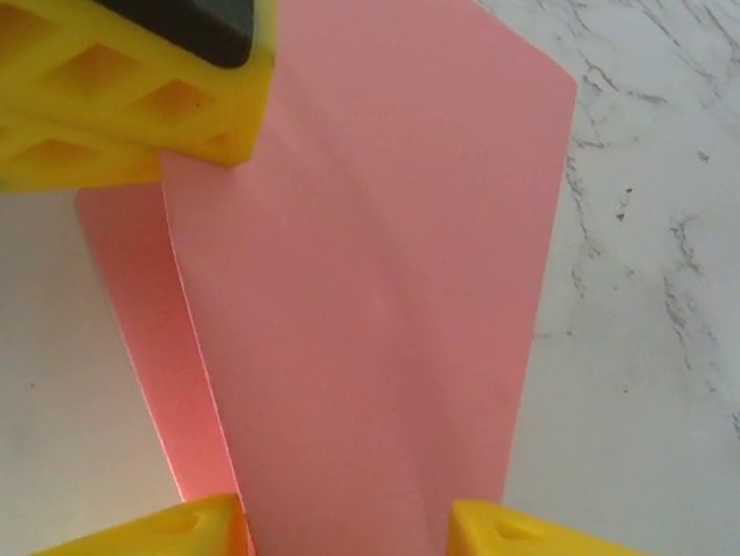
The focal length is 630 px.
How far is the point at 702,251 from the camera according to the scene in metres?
0.169

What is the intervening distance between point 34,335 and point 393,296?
0.065 metres

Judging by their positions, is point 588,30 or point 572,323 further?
point 588,30

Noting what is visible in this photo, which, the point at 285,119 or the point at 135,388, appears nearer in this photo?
the point at 135,388

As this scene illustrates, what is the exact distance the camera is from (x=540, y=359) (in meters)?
0.137

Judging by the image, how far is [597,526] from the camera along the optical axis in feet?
0.407

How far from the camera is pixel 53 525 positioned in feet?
0.307

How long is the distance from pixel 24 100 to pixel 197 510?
0.055 metres

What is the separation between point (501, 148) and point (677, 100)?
7.8cm

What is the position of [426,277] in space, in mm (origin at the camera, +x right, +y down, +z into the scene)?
(12, 0, 130)

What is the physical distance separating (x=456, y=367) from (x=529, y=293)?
0.028m

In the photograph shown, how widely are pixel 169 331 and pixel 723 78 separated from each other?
0.196 meters

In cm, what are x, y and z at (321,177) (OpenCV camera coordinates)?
(-1.0, -2.0, 12.5)

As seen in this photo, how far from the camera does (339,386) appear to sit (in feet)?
0.360

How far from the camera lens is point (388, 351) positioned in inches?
4.67

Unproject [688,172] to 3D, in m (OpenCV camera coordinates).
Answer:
(0.091, -0.030, 0.182)

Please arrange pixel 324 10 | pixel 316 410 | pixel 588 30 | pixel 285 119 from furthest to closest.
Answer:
pixel 588 30 > pixel 324 10 > pixel 285 119 > pixel 316 410

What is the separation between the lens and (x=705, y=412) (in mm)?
146

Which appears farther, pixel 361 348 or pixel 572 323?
pixel 572 323

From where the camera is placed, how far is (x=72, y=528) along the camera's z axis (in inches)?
3.70

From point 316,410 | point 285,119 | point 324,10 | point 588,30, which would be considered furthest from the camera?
point 588,30

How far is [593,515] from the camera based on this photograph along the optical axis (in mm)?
125
